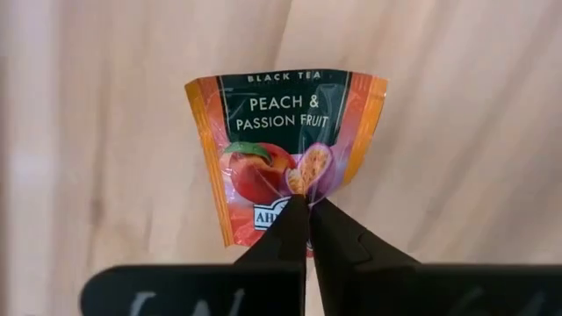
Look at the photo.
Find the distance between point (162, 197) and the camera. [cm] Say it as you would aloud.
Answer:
fourteen centimetres
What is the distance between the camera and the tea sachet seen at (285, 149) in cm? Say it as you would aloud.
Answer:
ten centimetres
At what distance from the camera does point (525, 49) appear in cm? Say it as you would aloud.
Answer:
ten centimetres
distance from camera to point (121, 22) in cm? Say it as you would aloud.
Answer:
eleven centimetres
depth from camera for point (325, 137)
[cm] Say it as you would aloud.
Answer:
ten centimetres
